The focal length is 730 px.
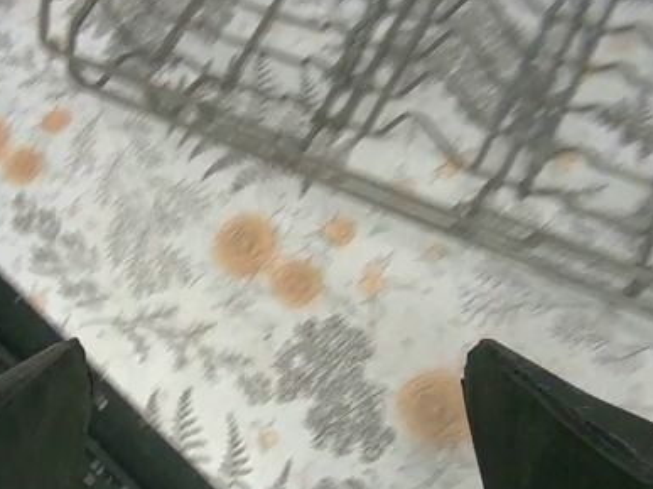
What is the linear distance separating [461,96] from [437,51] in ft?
0.12

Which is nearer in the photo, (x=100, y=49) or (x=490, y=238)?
(x=490, y=238)

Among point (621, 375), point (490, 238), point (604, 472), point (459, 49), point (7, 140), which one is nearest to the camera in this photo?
point (604, 472)

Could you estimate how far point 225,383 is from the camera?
0.41 m

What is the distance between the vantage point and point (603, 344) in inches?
15.18

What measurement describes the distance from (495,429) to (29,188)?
42.7 cm

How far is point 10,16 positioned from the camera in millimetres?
542

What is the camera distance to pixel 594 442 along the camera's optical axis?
9.1cm

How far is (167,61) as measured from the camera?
50.0cm

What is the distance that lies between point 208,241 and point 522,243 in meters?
0.18

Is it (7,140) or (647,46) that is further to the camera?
(7,140)

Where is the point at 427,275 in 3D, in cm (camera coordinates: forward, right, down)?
(41.5, 5.6, 1.8)

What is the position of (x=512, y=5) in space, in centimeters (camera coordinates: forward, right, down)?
(46.9, 11.5, -14.9)

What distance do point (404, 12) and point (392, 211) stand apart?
0.455ft

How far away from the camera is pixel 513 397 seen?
120mm

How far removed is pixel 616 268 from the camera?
0.40 metres

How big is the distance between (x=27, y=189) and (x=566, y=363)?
35.4 centimetres

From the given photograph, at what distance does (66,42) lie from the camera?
0.52 meters

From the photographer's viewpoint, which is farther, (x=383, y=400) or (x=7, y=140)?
(x=7, y=140)

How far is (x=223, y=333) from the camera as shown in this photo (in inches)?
16.62

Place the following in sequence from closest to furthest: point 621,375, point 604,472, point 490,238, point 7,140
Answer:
point 604,472 < point 621,375 < point 490,238 < point 7,140

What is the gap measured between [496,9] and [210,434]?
12.34 inches

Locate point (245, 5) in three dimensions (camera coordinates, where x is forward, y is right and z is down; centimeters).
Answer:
(50.4, -5.7, -16.4)
